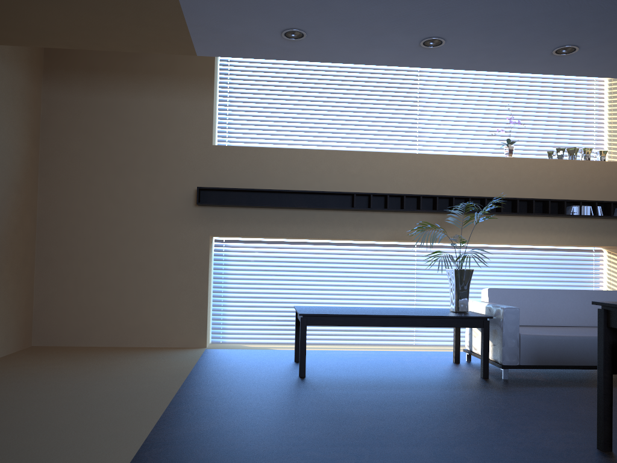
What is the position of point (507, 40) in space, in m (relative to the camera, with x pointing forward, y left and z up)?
(4.57, -1.70, 1.75)

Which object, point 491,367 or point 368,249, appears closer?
point 491,367

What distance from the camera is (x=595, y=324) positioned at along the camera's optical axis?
5.99 metres

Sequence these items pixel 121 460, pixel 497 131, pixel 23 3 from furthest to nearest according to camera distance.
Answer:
pixel 497 131, pixel 23 3, pixel 121 460

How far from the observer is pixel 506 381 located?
16.7ft

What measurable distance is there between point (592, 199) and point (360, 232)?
10.4 feet

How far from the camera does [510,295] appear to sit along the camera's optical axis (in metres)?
5.99

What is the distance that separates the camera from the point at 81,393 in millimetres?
4256

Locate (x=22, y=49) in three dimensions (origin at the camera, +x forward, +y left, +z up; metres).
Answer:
(6.03, 3.23, 2.21)

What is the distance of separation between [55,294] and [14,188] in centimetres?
137

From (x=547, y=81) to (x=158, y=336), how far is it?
247 inches

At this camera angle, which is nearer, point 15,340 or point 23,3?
point 23,3

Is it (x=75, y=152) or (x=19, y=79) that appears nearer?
(x=19, y=79)

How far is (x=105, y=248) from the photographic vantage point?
658 centimetres

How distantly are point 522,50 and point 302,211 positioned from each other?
312 cm

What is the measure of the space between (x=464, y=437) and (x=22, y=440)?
269 centimetres

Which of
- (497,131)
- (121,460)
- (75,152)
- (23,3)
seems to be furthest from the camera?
(497,131)

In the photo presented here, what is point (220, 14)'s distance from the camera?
422 centimetres

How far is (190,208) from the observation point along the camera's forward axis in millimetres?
6675

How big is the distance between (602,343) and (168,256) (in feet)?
16.1

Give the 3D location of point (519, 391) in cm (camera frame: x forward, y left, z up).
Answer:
(469, -186, -128)

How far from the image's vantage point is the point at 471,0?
389cm

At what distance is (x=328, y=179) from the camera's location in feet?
22.4
